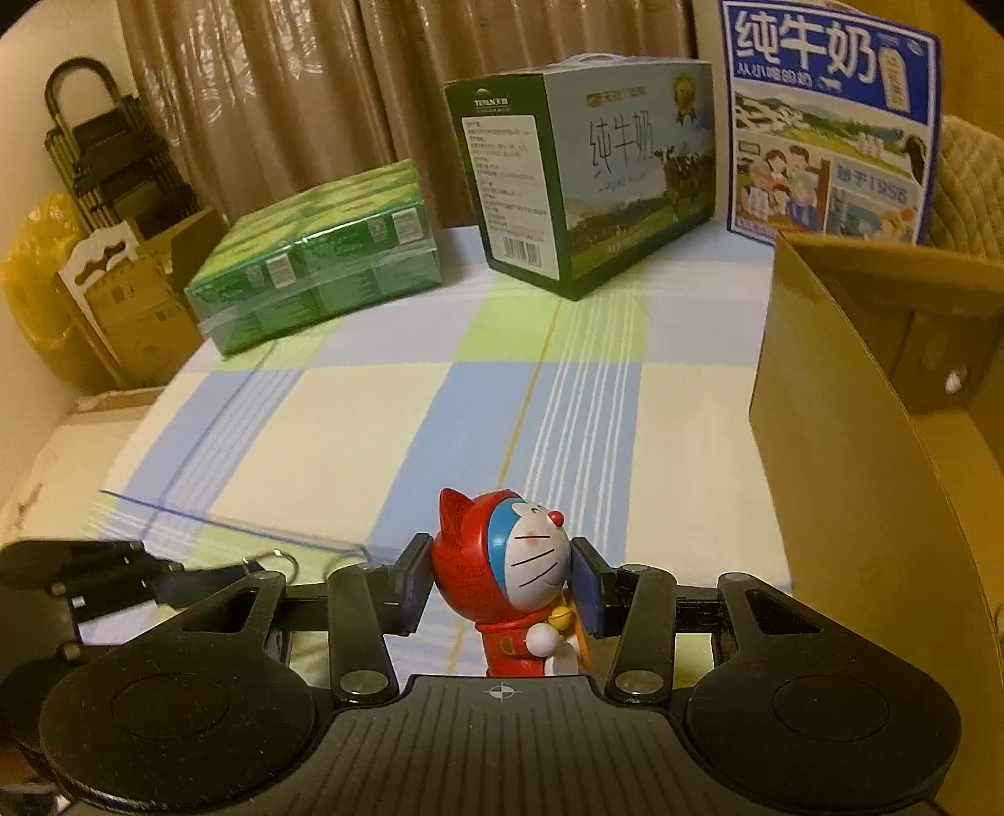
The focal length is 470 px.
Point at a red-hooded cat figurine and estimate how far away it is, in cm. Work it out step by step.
Location: (500, 548)
Opposite edges: (438, 588), (567, 575)
Size in the image = sqrt((567 - 438)^2 + (588 - 575)^2) = 130 px
True size ≈ 3.5 cm
Distance = focal length * true size / size in the image = 470 * 3.5 / 130 = 12.7 cm
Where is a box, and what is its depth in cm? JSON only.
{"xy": [587, 157], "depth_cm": 32.6}
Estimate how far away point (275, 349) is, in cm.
44.3
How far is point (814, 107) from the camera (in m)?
0.283
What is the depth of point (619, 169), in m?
0.354
